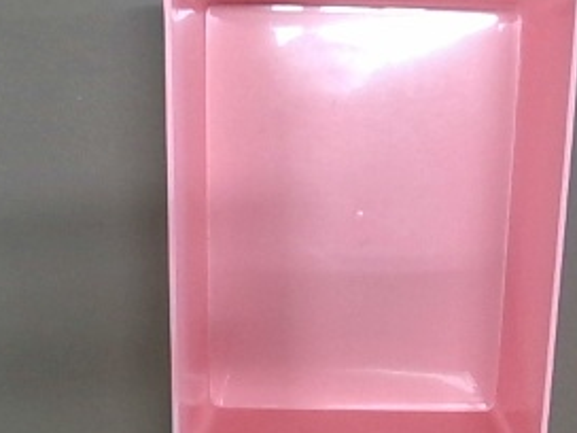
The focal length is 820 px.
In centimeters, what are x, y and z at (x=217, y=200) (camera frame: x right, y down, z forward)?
(-5.1, -1.1, 59.8)

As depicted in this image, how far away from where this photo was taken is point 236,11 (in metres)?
0.57

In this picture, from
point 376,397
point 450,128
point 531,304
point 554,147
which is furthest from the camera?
point 376,397

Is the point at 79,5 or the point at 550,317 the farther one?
the point at 79,5

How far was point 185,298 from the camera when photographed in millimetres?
543

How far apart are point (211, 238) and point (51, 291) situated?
125 mm

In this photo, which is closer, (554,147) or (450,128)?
(554,147)

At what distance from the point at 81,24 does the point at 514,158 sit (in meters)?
0.32

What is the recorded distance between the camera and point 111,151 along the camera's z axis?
59.1cm

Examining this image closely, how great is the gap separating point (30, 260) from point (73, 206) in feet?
0.17

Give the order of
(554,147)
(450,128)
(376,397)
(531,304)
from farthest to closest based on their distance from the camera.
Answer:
(376,397)
(450,128)
(531,304)
(554,147)

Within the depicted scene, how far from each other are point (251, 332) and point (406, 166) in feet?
0.55

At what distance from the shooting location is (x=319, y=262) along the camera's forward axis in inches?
23.71

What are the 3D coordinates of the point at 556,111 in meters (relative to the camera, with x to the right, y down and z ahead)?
(0.164, -0.064, 0.500)

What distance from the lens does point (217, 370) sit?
62.0cm

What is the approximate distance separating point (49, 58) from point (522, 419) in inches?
16.30

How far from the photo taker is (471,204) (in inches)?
23.24

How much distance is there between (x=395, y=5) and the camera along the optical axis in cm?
56.4

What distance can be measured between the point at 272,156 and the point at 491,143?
15.6cm

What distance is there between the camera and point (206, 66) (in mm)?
580

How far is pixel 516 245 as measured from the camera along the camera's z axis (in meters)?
0.57

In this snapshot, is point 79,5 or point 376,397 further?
point 376,397

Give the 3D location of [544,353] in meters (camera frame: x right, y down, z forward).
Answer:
(0.165, 0.088, 0.520)
